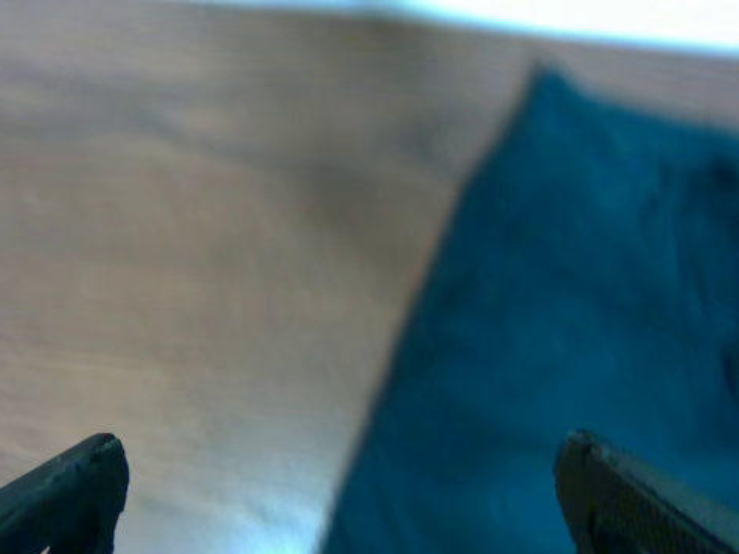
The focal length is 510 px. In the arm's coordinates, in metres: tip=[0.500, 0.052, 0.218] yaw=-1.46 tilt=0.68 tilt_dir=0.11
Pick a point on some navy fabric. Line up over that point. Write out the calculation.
Navy fabric: pixel (623, 317)
Going straight down, the gripper lands at: (338, 415)
Offset right in the image ≈ 0.182 m
Offset up in the image ≈ 0.063 m
Image right, in the arm's axes = (cos(yaw), sin(yaw)) = (cos(-1.46), sin(-1.46)) = (0.111, -0.994)
Image up, in the arm's axes = (-sin(yaw), cos(yaw)) = (0.994, 0.111)
Move = offset right * image right + offset up * image up = 0.182 * (0.111, -0.994) + 0.063 * (0.994, 0.111) = (0.083, -0.174) m
Target = tip + move = (0.500, 0.052) + (0.083, -0.174) = (0.583, -0.122) m
Distance to move = sqrt(0.083^2 + (-0.174)^2) = 0.193 m
Lined up to begin with (within 0.02 m)? 0.193 >= 0.02, so no
